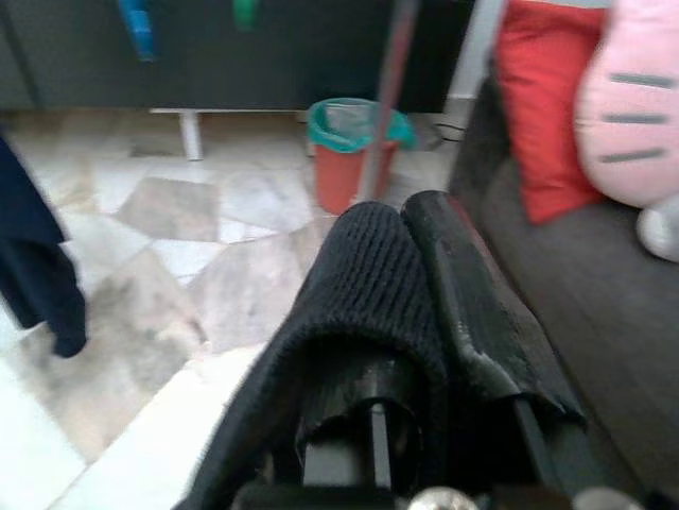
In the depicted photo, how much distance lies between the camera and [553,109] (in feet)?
2.208

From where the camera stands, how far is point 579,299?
2.087 ft

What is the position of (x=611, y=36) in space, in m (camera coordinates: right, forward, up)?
(0.360, 0.579, 0.279)

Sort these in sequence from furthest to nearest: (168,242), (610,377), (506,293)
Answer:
(168,242)
(610,377)
(506,293)

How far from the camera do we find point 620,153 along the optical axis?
1.942 ft

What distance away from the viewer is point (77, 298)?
762mm

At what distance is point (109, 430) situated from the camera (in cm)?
75.1

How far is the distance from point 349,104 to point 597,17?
0.613m

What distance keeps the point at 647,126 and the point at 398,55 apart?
0.343 m

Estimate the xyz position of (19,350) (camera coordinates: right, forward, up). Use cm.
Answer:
(-63.2, 83.7, -20.5)

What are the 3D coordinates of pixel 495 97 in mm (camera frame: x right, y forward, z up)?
(305, 856, 294)

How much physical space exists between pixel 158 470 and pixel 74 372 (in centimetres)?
26.5

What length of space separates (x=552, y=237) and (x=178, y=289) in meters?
0.782

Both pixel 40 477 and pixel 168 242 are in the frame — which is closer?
pixel 40 477

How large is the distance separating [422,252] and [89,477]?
2.774 ft

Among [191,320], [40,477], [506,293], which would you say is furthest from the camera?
[191,320]

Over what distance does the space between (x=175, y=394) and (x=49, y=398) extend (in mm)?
220

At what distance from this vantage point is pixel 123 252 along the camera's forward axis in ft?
3.443

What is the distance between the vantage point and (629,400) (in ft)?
1.849

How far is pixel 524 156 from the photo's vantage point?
27.83 inches

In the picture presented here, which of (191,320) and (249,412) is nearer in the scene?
(249,412)

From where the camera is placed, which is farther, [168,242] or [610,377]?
[168,242]

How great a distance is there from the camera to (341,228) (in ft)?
0.249
